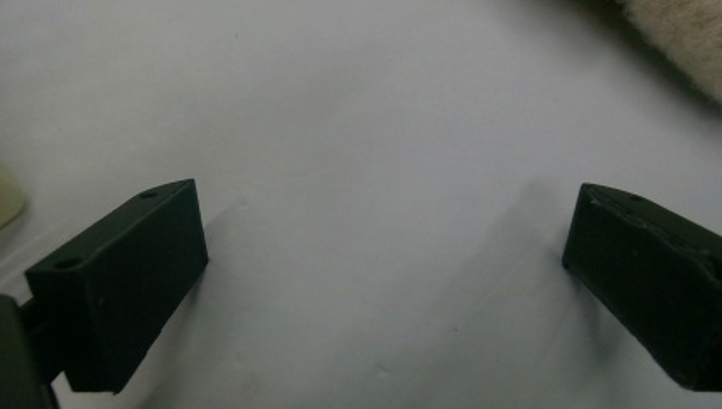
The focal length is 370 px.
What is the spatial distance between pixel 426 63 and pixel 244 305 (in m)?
0.095

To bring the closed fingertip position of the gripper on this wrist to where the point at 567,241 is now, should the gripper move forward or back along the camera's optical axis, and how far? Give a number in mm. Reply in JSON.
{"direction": "back", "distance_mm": 22}

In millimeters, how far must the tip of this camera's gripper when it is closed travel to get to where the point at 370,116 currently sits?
30

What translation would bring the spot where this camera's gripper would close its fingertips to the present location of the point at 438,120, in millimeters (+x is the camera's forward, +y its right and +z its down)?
(4, 14, -28)

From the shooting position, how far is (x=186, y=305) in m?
0.090

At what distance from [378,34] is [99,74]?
0.093 metres

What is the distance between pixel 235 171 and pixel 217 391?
0.056 meters

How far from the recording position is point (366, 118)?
4.51 inches

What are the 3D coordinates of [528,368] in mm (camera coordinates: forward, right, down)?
(87, 40, 39)

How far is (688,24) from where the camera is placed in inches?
4.47

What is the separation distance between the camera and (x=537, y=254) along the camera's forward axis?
9.8 centimetres

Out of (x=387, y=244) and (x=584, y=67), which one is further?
(x=584, y=67)

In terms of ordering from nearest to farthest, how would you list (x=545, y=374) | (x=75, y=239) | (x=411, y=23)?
(x=75, y=239), (x=545, y=374), (x=411, y=23)

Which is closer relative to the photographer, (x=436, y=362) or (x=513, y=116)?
(x=436, y=362)

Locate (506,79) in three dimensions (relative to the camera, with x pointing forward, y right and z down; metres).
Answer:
(0.123, 0.049, -0.042)

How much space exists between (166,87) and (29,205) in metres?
0.050

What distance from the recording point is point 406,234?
0.327ft

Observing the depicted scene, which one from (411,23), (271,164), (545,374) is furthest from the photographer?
(411,23)

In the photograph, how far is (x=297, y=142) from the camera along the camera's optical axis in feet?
0.362

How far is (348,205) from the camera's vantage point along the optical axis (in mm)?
102

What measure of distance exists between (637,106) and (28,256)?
18.4 cm

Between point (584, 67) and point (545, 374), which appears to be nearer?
point (545, 374)

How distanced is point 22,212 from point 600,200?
14.1cm

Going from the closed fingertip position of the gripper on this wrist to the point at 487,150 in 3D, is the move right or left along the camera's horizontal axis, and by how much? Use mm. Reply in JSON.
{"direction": "right", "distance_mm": 28}

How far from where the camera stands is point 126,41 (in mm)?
124

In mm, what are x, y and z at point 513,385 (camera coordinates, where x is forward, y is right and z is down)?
(85, 35, 42)

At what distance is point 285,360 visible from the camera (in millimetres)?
86
